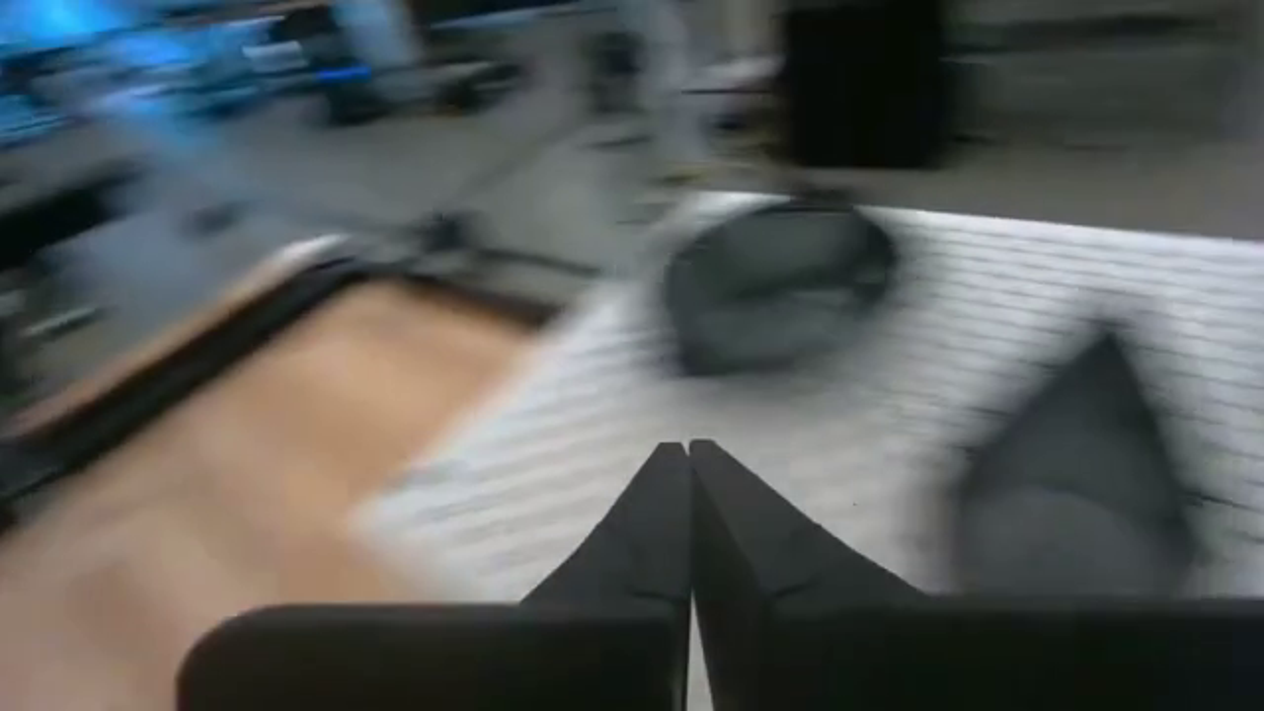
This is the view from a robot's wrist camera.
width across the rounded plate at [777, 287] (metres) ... 0.078
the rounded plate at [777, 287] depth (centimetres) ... 20.6
